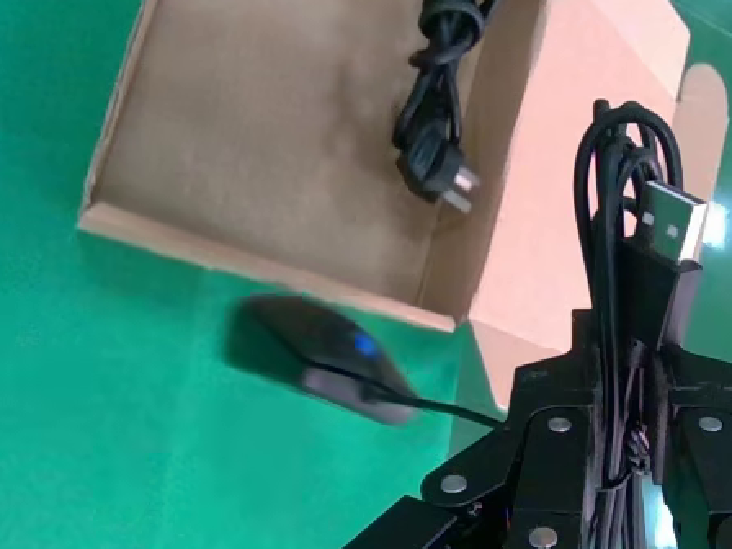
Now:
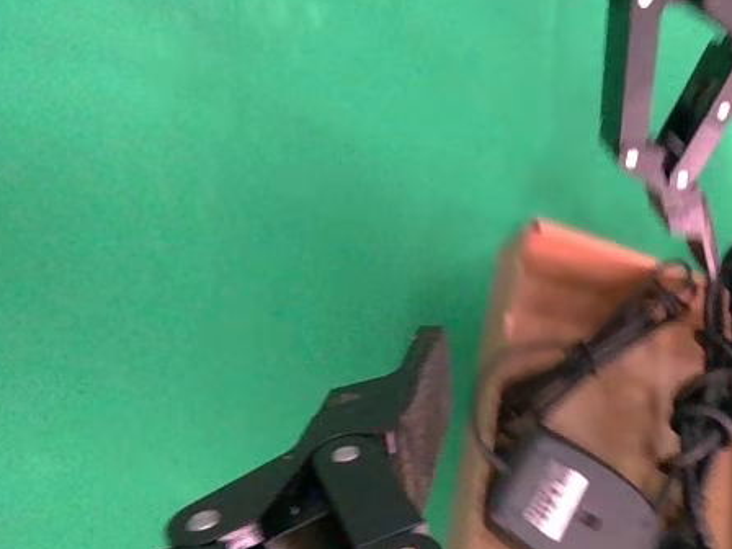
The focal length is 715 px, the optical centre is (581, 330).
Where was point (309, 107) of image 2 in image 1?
out of view
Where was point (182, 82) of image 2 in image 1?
out of view
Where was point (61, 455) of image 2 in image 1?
out of view
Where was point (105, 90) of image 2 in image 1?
out of view
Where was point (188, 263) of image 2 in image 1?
out of view
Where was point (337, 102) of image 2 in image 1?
out of view
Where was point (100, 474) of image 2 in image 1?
out of view
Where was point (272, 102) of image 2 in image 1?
out of view
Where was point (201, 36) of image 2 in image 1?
out of view
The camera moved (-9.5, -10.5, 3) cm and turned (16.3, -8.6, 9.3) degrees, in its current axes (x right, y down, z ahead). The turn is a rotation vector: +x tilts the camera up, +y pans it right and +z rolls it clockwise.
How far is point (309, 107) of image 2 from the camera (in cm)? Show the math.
In image 1: out of view, so can't triangulate
Estimated depth ~ 38.7 cm
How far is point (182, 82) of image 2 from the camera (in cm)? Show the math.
In image 1: out of view, so can't triangulate
Estimated depth ~ 35.8 cm
